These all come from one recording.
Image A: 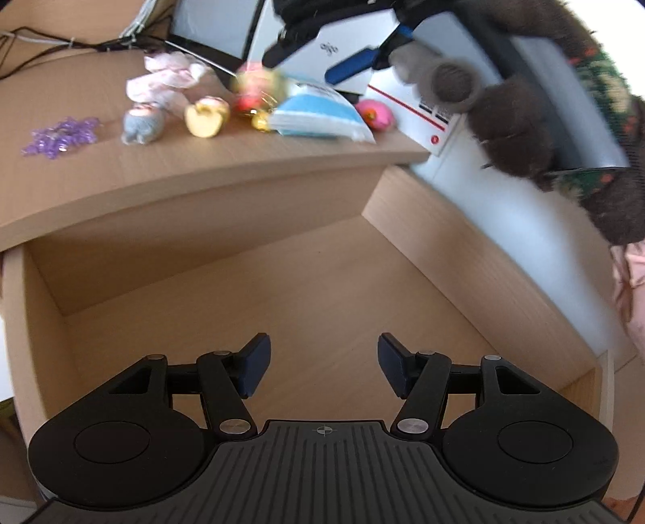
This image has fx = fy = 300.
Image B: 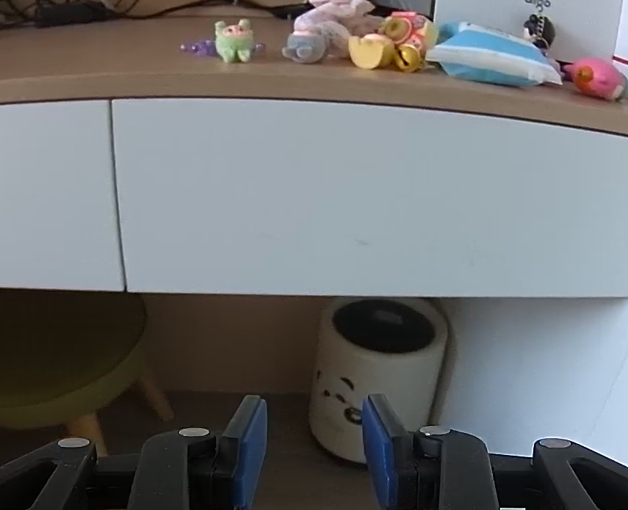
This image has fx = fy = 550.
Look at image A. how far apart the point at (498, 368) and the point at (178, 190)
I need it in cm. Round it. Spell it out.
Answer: twenty-seven centimetres
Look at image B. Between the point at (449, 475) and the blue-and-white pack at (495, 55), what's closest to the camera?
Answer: the point at (449, 475)
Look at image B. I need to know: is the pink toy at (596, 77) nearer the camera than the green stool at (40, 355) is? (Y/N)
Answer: Y
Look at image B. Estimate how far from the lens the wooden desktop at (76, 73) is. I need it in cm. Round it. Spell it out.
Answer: thirty-five centimetres
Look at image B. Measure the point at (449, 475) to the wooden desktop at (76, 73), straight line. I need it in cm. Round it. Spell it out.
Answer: thirty-six centimetres
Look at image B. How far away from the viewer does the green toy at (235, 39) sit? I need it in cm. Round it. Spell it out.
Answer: thirty-eight centimetres
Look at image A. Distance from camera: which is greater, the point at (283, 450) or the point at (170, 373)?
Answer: the point at (170, 373)
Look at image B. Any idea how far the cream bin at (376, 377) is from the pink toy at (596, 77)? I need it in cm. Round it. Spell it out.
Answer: sixty-four centimetres
